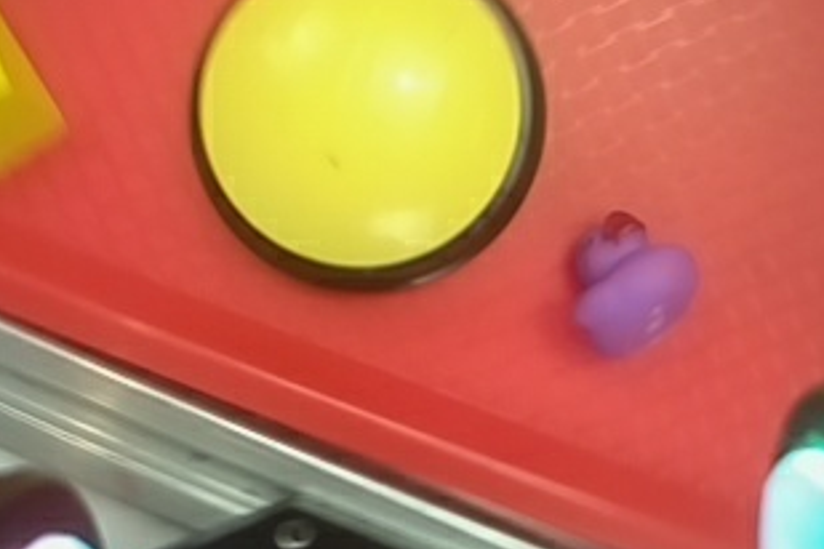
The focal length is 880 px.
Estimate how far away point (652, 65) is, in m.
0.227
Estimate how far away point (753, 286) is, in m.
0.227
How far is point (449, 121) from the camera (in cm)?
19.1
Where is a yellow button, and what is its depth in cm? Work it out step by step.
Pixel: (369, 110)
Edge pixels: (198, 113), (540, 113)
Apparent span = 540 - 198 = 342 px
True span ~ 7.5 cm
Distance from the camera = focal length * true span / apparent span = 880 * 7.5 / 342 = 19.3 cm
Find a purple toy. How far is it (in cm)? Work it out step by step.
Pixel: (641, 283)
Edge pixels: (582, 241), (667, 325)
Apparent span = sqrt((667 - 582)**2 + (325 - 241)**2) = 120 px
True span ~ 2.9 cm
Distance from the camera = focal length * true span / apparent span = 880 * 2.9 / 120 = 21.3 cm
